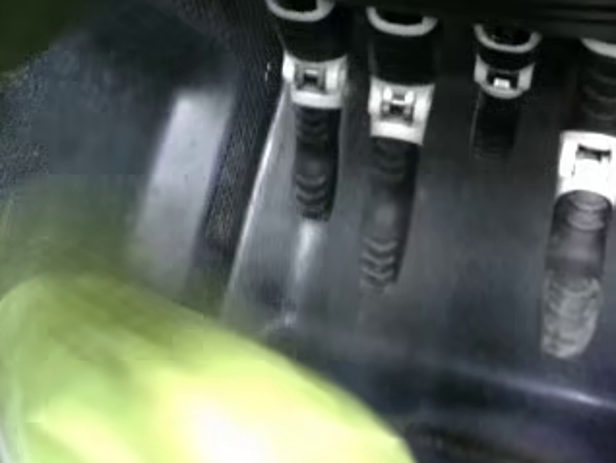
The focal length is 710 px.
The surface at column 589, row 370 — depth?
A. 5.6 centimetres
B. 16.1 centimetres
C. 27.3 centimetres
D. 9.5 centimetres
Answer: C
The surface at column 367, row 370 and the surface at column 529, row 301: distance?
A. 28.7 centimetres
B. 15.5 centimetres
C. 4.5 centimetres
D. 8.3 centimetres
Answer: D
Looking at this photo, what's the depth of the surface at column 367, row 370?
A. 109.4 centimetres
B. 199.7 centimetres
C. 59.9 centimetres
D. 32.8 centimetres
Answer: D
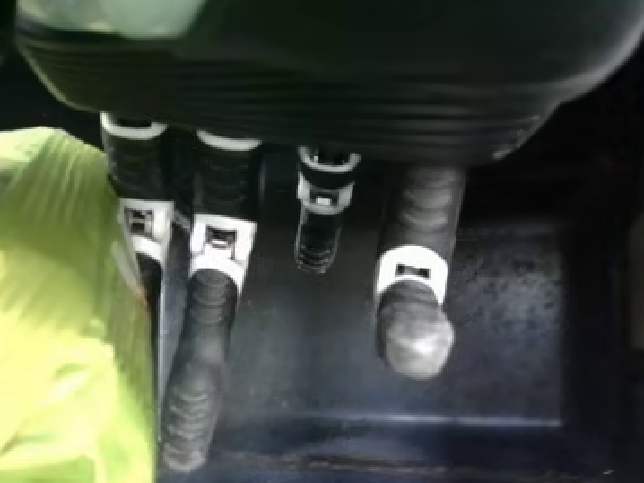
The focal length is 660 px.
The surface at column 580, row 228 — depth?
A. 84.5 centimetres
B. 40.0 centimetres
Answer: B
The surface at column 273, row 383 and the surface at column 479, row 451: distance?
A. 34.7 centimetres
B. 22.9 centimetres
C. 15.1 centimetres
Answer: C
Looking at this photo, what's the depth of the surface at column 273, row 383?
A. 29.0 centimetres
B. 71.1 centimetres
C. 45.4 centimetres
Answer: C
